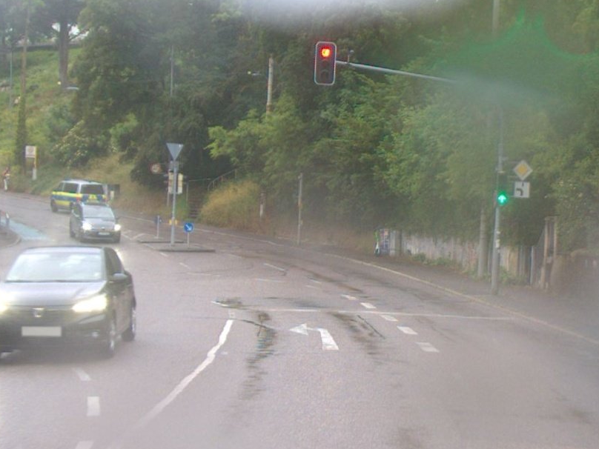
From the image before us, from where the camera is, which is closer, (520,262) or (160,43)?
(520,262)

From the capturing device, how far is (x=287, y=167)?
2347 inches

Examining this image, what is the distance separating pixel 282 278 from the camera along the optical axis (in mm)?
40896

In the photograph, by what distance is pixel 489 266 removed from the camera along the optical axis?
130ft

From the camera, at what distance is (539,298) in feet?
109

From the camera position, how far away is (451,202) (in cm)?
4073

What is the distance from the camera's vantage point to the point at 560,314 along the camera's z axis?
28.2 meters

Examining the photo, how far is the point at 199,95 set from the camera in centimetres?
7534

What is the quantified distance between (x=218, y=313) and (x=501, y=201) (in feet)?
30.2

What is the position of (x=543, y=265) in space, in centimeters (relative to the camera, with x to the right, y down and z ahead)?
(709, 114, 3430)

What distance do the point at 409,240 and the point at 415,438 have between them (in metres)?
39.6

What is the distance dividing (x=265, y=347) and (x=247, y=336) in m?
1.88

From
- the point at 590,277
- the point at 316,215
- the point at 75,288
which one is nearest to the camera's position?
the point at 75,288

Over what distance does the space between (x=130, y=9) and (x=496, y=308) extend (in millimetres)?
55826

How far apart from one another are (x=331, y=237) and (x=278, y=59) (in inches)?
363

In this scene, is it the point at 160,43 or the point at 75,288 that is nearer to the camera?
the point at 75,288

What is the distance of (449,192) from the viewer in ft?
143

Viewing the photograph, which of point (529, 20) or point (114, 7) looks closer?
point (529, 20)

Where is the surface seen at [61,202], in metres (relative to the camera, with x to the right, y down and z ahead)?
(-14.57, -1.26, 75.15)

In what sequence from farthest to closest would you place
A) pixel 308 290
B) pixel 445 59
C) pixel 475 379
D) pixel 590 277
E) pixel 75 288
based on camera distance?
pixel 445 59
pixel 308 290
pixel 590 277
pixel 75 288
pixel 475 379

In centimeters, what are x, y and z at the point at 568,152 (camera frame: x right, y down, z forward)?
(720, -185, 3168)

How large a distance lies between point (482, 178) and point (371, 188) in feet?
41.8

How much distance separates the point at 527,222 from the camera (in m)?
37.5
